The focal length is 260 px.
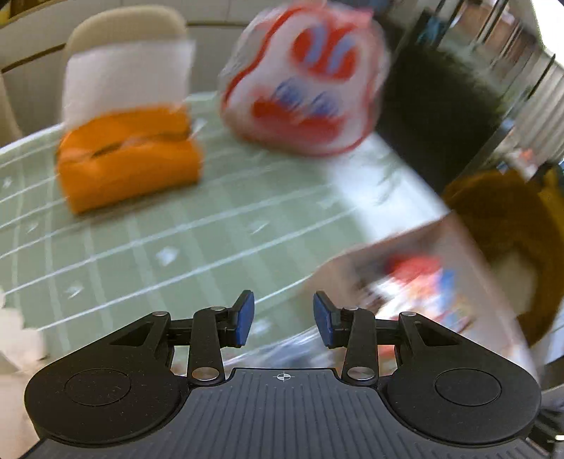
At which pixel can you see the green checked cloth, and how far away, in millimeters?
(141,247), 223 millimeters

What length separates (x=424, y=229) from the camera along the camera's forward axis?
271 mm

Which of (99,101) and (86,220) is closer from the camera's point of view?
(99,101)

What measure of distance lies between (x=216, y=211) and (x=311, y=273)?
0.384ft

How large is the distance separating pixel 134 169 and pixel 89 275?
11.0cm

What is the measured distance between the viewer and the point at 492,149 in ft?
4.376

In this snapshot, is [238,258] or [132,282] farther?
[238,258]

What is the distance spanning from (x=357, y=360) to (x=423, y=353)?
2.0 cm

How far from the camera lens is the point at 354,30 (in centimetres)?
23.3

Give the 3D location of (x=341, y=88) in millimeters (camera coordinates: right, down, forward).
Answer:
(74, -180, 286)

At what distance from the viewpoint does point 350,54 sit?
25.4 centimetres

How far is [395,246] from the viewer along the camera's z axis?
0.258 metres

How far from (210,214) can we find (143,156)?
9.2cm

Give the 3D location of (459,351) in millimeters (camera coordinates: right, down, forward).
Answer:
(53, 36, 60)

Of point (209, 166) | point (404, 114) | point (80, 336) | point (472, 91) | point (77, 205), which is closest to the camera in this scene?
point (80, 336)

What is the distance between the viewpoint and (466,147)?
1.422 meters

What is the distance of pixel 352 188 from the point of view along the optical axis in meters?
0.350

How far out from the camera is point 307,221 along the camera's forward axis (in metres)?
0.295
